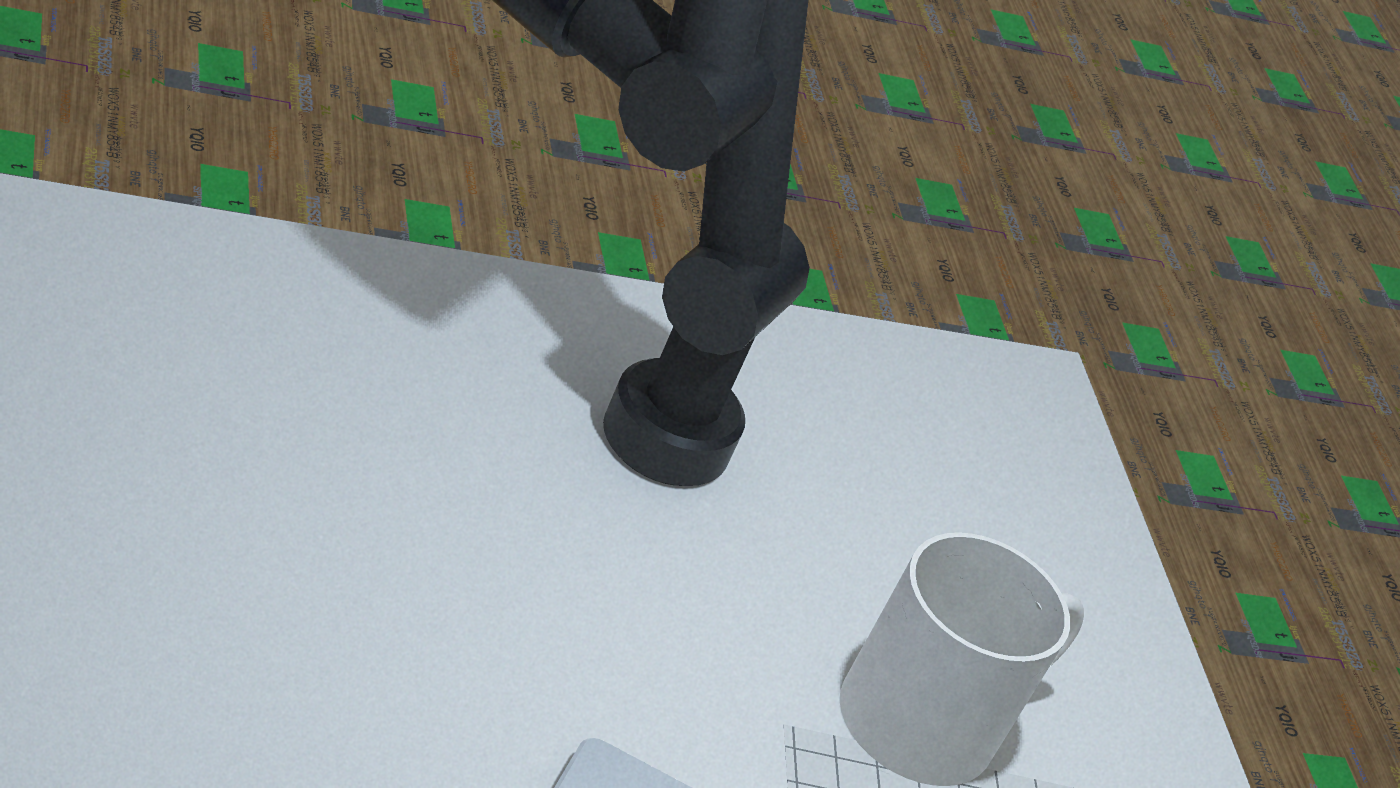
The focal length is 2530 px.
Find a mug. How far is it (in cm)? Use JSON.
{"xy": [948, 682], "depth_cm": 123.9}
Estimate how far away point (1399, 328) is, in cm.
331.2
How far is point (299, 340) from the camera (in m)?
1.376
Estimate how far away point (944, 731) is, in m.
1.259
